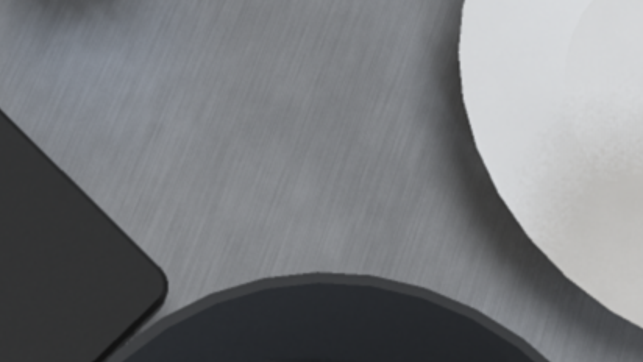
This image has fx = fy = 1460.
what is distance of the spot at pixel 567,41 to the camera
Measure in meters. Reply in plain English. -> 0.533 m from the camera.
what is distance of the spot at pixel 309,114 to the camera
Measure in meters. Reply in plain English. -> 0.511 m from the camera.
what is distance of the spot at pixel 256,97 to the camera
Measure in meters. Reply in plain English. -> 0.510 m from the camera.
what is distance of the spot at pixel 408,334 to the camera
Measure in meters. Reply in plain English. -> 0.427 m from the camera.
